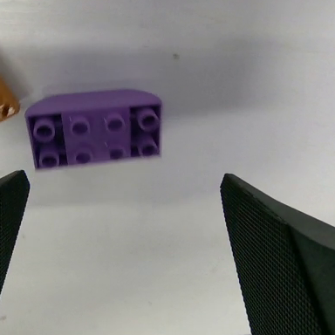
- Which side would I find the purple brick at (94, 131) on relative to my fingers, left or right?
= left
- What depth does the camera see the purple brick at (94, 131) at? I need it in centimeters. Roughly is fine. Digits only.
= 16
